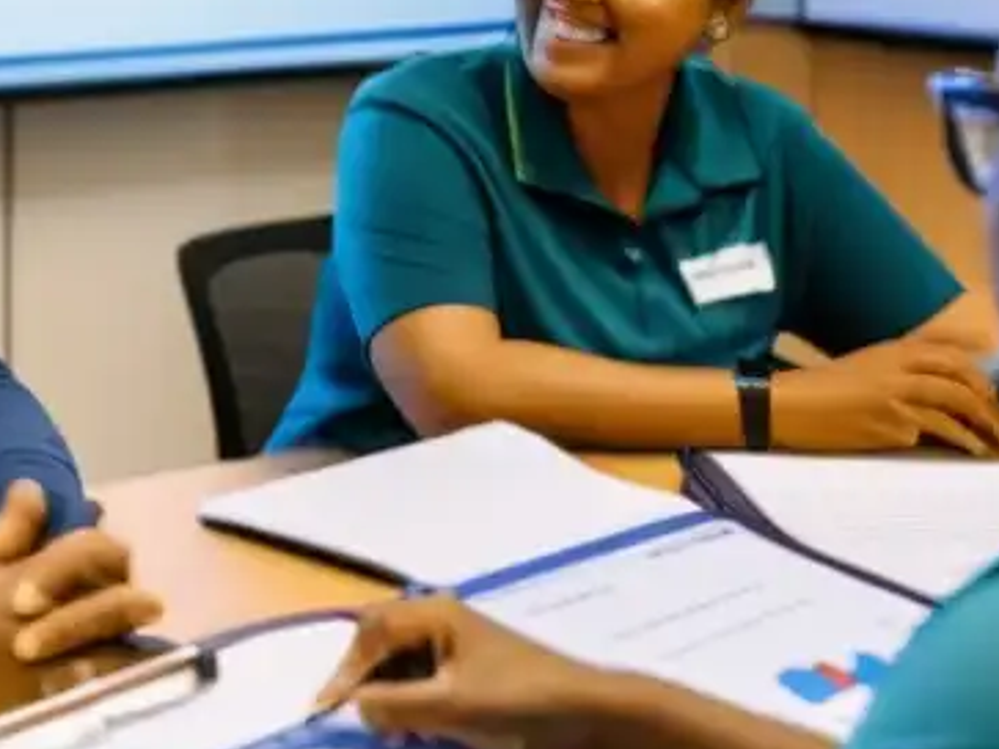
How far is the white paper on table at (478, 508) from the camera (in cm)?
215.6
